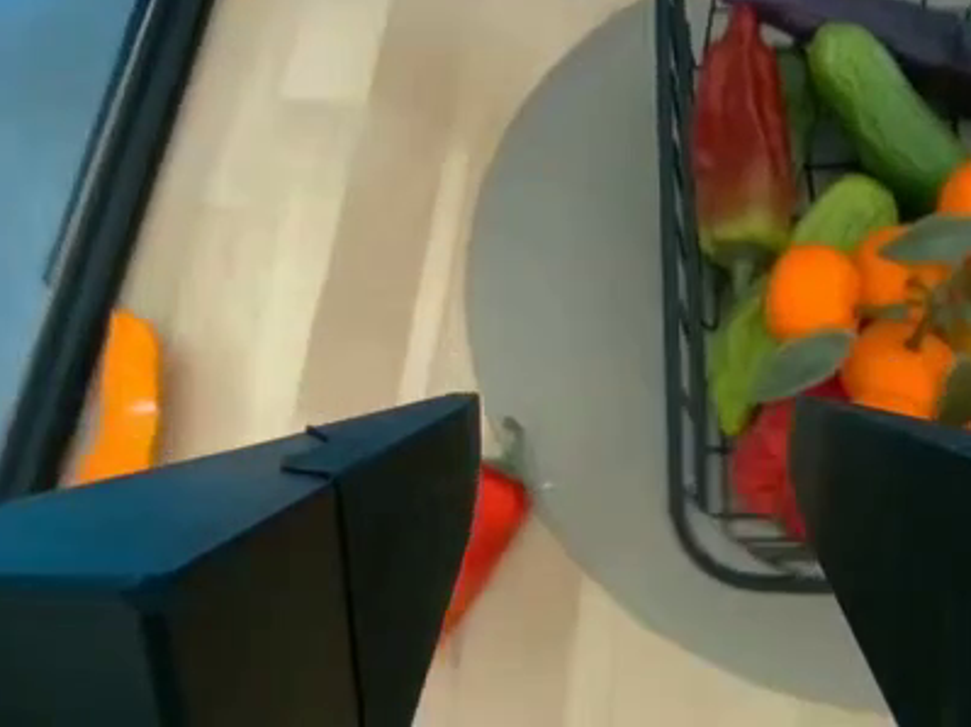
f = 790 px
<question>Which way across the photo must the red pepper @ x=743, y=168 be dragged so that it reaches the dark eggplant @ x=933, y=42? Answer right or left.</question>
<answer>right</answer>
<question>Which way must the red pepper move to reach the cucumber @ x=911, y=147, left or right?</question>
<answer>right</answer>
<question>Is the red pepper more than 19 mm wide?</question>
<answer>Yes</answer>
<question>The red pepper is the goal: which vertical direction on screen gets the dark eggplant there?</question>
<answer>down</answer>
